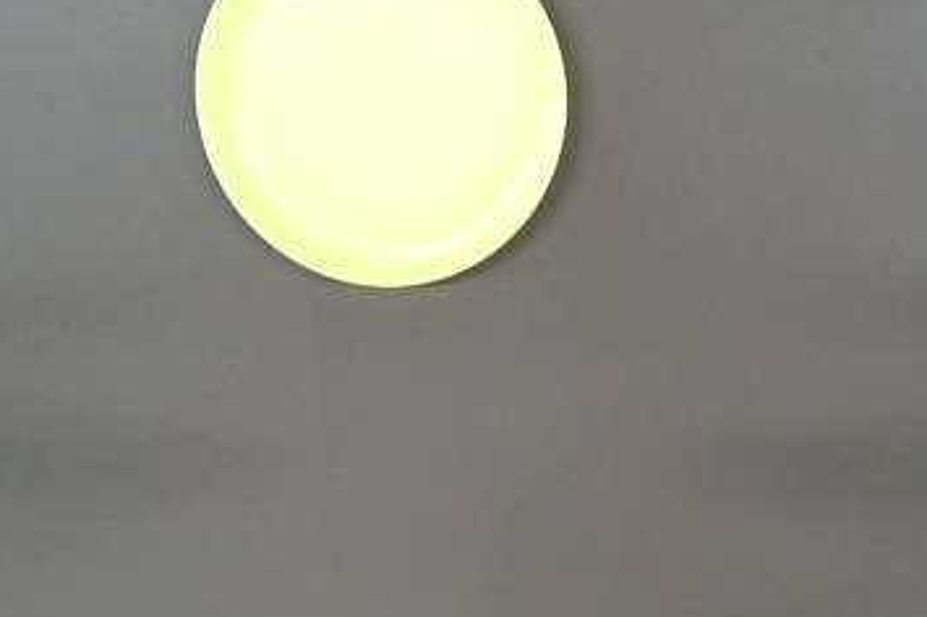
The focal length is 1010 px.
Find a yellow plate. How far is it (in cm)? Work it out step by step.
Position in the image: (382, 64)
Endpoints: (197, 95), (565, 95)
Size in the image = 565 - 197 = 368 px
Real size: about 18.5 cm
Depth = focal length * real size / size in the image = 1010 * 18.5 / 368 = 50.8 cm
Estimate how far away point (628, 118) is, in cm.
51.6
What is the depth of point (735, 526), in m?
0.579
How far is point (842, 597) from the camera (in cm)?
58.9
